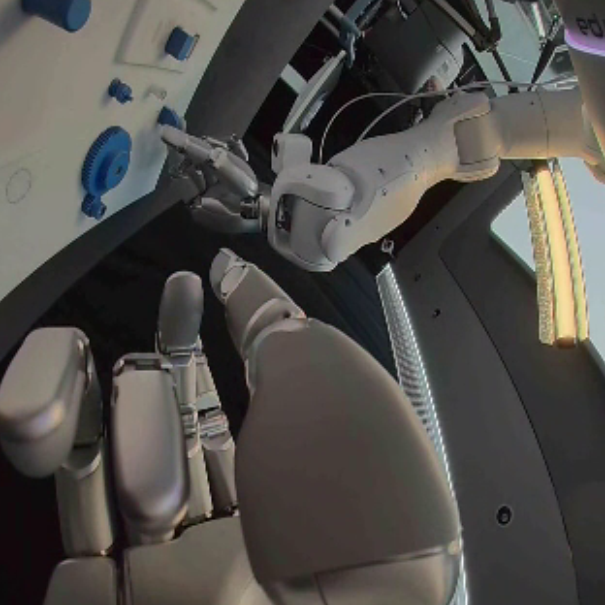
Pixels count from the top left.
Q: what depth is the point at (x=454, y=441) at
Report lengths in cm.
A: Somewhere near 142.8cm.
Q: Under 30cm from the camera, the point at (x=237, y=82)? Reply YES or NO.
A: NO
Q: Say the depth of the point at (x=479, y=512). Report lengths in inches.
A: I'd estimate 41.9in.
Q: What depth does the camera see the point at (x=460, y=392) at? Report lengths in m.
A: Estimated at 1.591m.
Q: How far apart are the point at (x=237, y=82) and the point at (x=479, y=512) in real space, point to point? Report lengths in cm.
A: Around 173.5cm.
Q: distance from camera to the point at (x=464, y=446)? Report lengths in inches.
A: Roughly 53.5in.
